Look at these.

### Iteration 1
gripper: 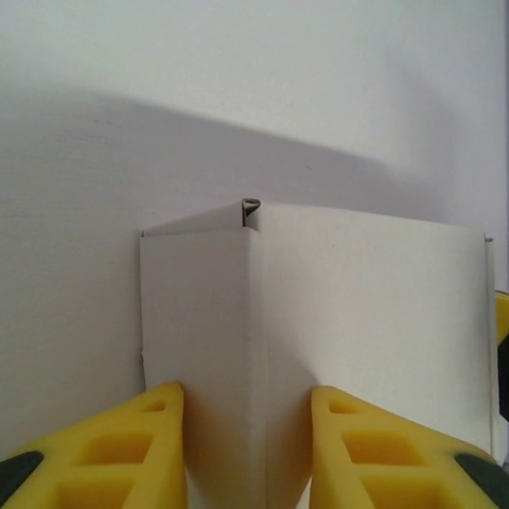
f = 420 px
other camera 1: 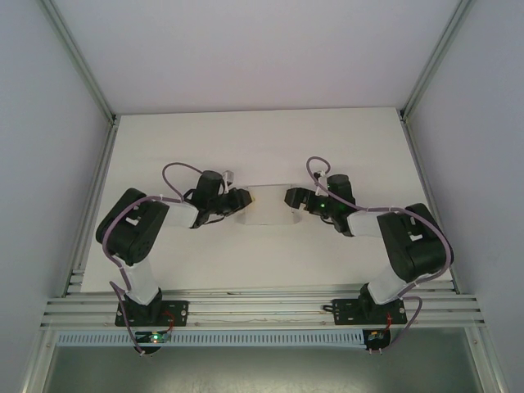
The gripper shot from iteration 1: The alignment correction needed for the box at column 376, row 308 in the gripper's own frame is 33 mm right and 9 mm up.

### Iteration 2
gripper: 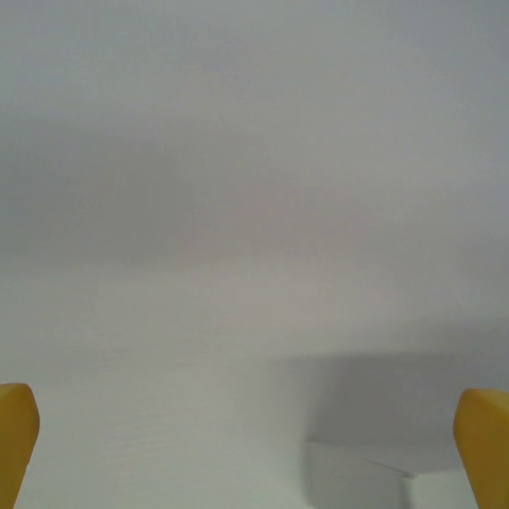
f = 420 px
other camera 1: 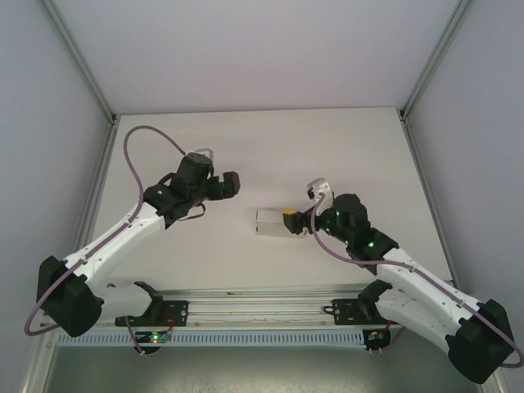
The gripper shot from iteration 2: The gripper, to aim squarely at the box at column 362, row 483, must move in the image down.
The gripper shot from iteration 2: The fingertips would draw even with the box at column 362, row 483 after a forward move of 82 mm.
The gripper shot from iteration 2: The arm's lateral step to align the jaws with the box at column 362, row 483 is 61 mm right.
